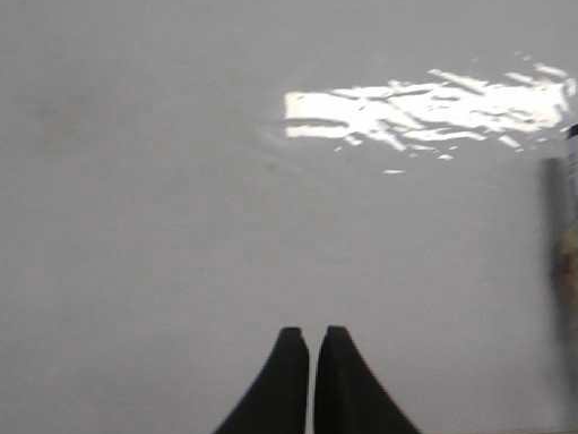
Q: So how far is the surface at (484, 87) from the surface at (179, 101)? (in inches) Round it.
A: 6 inches.
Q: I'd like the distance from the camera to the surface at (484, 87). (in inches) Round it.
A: 11 inches.
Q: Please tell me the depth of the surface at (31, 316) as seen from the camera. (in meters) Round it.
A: 0.24 meters.
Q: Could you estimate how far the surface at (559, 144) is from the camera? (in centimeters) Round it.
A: 28 centimeters.
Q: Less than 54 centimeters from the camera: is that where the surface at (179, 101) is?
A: Yes.
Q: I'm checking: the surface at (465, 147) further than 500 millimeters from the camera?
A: No.
